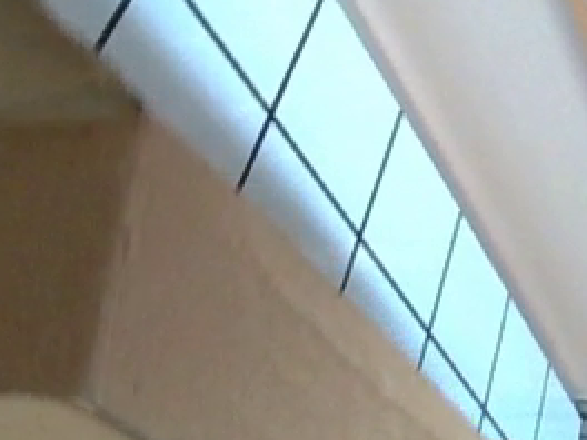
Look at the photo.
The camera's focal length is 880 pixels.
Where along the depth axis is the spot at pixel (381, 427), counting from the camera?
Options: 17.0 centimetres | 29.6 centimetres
17.0 centimetres
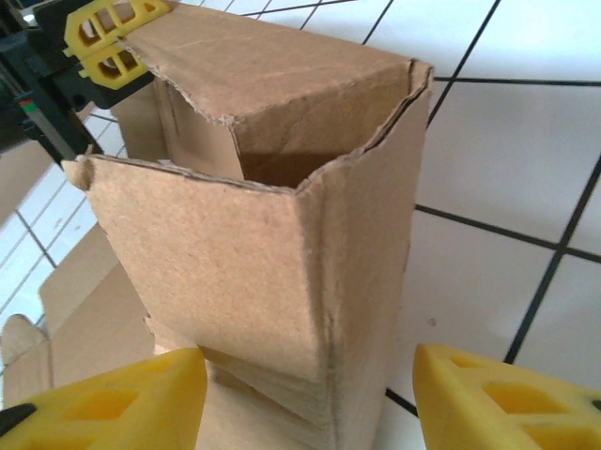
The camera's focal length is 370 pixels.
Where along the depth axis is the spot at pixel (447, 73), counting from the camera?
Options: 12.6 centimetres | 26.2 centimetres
26.2 centimetres
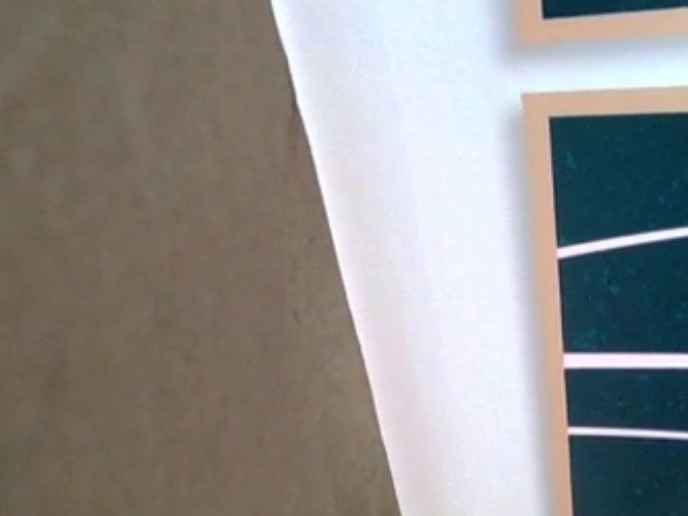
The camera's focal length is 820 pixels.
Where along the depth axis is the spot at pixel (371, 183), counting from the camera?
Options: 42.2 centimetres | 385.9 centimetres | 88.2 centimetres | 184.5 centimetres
42.2 centimetres
